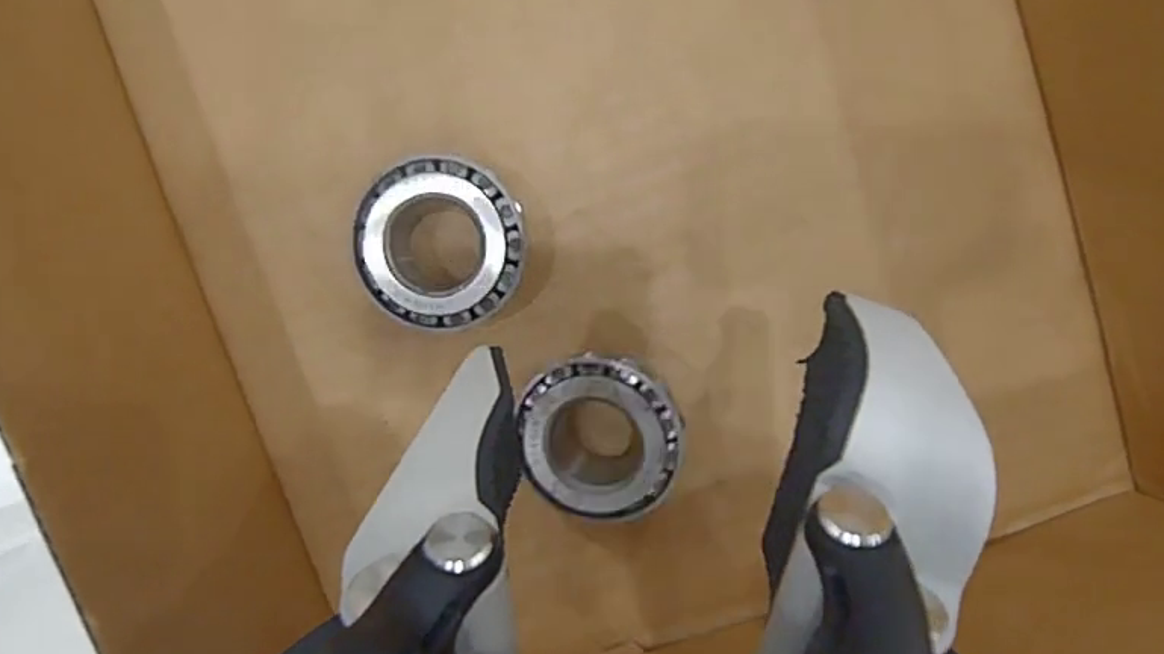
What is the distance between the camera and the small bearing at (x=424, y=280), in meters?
0.163
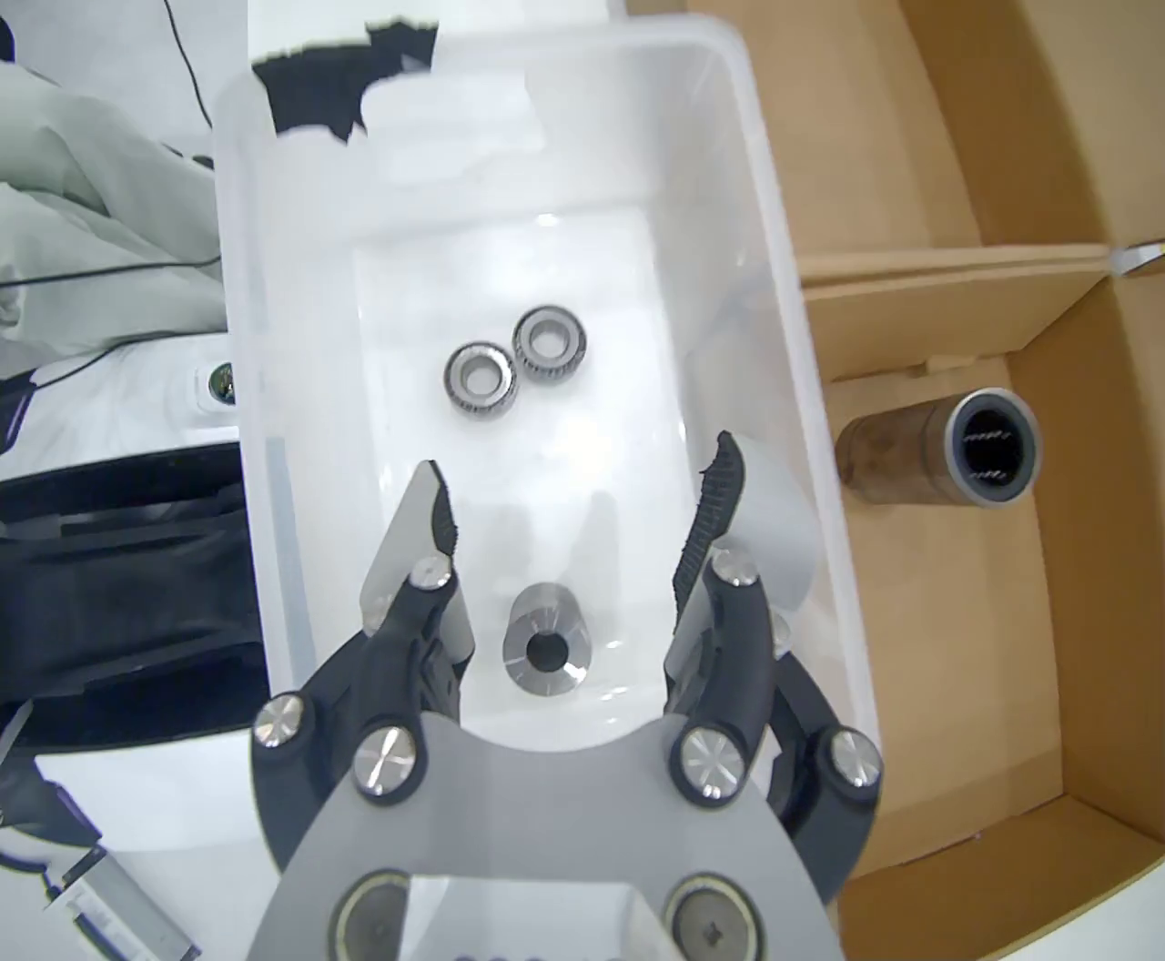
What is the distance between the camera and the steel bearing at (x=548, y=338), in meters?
0.237
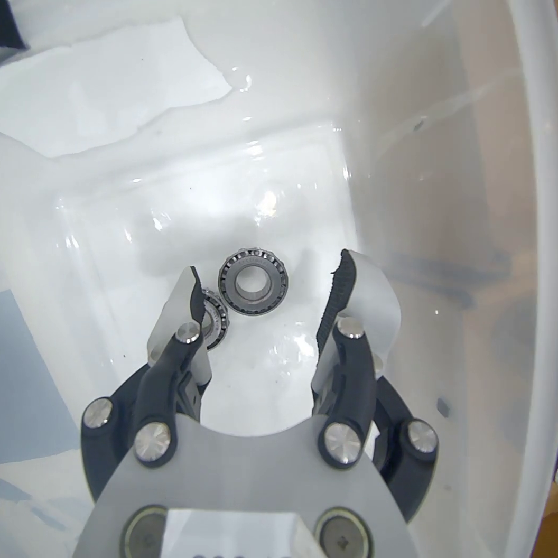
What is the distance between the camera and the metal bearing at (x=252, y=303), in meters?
0.142
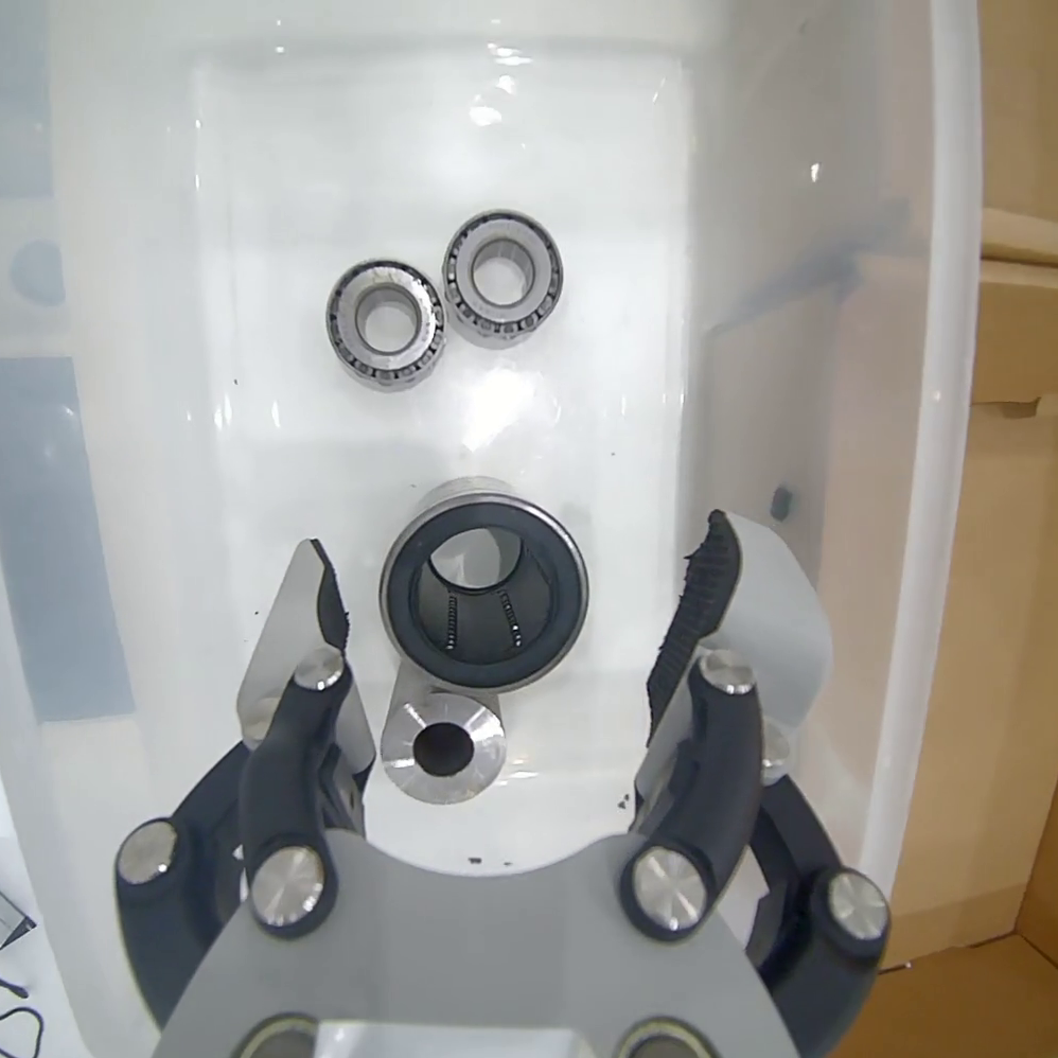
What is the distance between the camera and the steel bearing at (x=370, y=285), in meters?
0.159
